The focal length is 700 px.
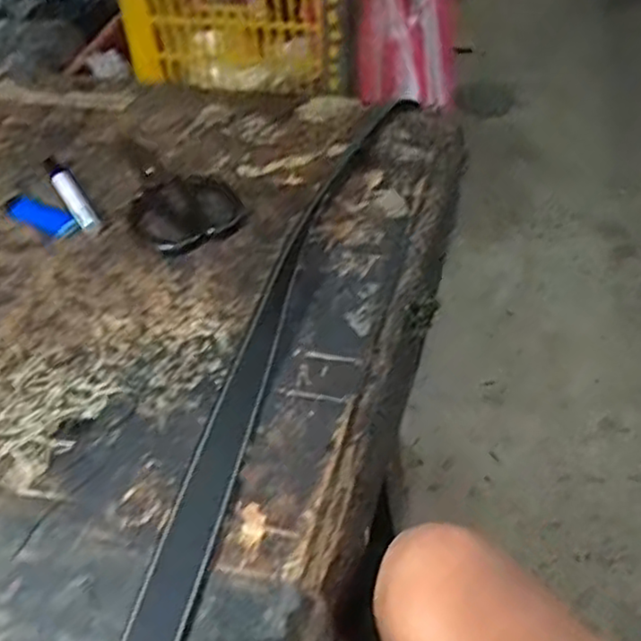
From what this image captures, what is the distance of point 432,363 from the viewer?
1448mm

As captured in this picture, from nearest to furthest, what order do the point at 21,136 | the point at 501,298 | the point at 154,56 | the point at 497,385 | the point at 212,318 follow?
the point at 212,318 → the point at 21,136 → the point at 154,56 → the point at 497,385 → the point at 501,298

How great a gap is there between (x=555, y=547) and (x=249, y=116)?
900 millimetres

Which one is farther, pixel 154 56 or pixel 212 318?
pixel 154 56

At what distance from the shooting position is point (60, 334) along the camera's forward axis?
1.987 ft

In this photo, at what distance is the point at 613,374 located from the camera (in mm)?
1497

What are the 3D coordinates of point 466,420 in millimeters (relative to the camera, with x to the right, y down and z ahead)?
(303, 209, 1423)

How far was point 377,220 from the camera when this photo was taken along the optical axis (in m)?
0.68

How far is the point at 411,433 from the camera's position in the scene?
1399 millimetres

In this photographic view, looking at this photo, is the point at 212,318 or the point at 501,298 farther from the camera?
the point at 501,298

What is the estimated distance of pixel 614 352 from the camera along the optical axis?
5.073 feet

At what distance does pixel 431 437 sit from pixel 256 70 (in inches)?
29.67

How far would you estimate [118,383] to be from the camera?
55.9cm

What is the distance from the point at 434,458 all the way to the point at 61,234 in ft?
2.94

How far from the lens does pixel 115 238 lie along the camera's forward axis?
69.3 cm

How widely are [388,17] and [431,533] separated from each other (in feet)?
2.24

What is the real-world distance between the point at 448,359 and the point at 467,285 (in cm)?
41.3

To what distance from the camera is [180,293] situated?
63.2 centimetres

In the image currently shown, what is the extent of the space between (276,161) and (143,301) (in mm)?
229

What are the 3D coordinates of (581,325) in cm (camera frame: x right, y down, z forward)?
(64.1, 1.2, 167.5)

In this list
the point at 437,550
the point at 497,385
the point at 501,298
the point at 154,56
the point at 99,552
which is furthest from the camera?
the point at 501,298

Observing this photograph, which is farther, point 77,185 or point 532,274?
point 532,274

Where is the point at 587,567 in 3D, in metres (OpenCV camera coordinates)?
(0.481, 0.444, 1.186)
